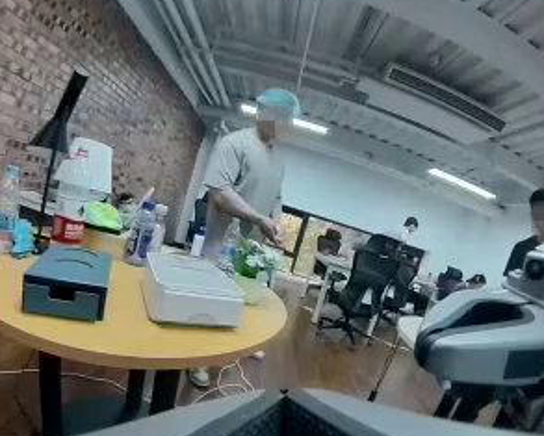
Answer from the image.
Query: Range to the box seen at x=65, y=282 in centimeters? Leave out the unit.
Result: 40
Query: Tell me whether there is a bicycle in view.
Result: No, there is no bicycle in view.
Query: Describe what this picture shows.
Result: A person in a grey T-shirt and a light blue-green head covering stands beside a round wooden table holding boxes and bottles, in an office with a brick wall, desks and black chairs.
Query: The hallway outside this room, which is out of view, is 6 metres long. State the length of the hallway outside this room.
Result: 6 metres
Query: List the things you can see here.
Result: A round table, a dark box, a white box, plastic bottles, a black lamp, a plant with white flowers, people, desks, office chairs, ceiling lights and part of a grey and black machine.
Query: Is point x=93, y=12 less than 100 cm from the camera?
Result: No
